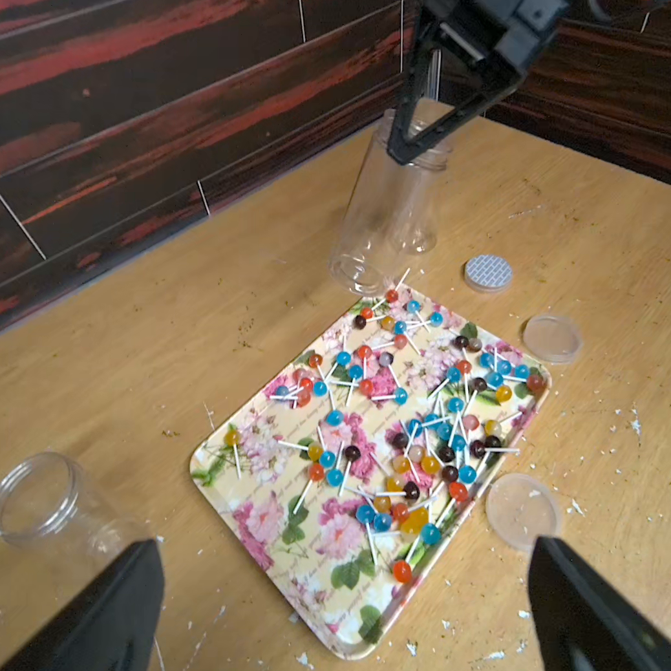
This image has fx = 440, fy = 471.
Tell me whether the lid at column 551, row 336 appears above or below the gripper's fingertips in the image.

Above

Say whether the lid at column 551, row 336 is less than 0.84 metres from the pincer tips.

Yes

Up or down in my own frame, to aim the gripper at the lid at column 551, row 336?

down

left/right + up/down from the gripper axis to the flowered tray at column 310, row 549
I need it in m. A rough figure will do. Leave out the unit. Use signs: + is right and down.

[-0.02, 0.22]

